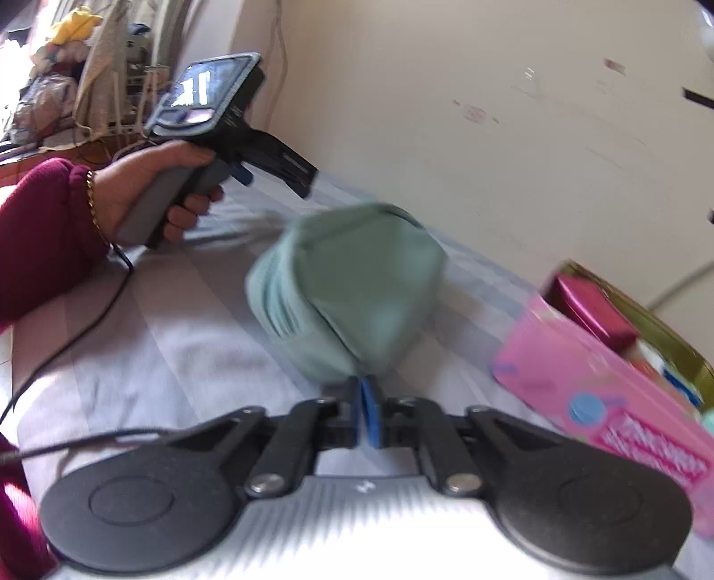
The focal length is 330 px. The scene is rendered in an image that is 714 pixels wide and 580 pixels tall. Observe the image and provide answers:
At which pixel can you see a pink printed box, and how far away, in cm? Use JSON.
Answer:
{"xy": [603, 402], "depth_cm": 17.4}

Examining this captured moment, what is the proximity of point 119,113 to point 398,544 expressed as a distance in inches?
35.99

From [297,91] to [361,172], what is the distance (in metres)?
0.291

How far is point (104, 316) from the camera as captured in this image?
0.181 meters

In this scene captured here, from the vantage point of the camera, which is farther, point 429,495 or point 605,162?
point 605,162

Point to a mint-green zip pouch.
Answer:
(353, 286)

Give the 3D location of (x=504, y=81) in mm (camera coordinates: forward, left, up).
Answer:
(402, -220, 356)

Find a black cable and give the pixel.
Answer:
[69,343]

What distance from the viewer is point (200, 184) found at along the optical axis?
9.46 inches

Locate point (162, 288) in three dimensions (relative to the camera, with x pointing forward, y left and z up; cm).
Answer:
(22.5, 15.9, 1.4)

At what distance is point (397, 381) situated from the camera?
216 millimetres

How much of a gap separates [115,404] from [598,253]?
1.854 ft

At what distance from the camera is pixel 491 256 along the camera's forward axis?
517 mm

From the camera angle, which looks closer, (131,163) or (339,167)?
(131,163)

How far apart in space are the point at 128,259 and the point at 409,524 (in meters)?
0.300

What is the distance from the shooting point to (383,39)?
492 millimetres

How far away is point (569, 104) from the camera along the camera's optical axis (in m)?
0.355

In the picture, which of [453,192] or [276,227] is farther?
[453,192]

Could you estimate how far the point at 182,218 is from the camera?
23.9 centimetres

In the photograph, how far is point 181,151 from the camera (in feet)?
0.655
